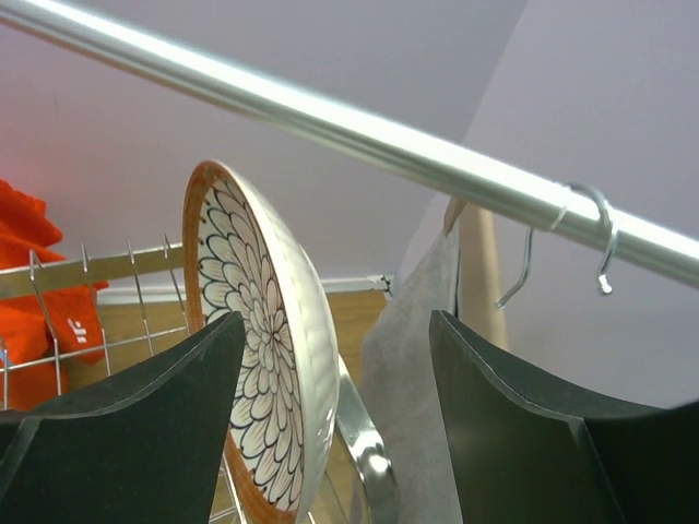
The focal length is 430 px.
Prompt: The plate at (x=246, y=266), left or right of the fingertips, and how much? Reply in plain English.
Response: Just about 6.3 cm to the left.

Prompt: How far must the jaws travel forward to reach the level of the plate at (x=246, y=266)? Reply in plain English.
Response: 10.1 cm or so.

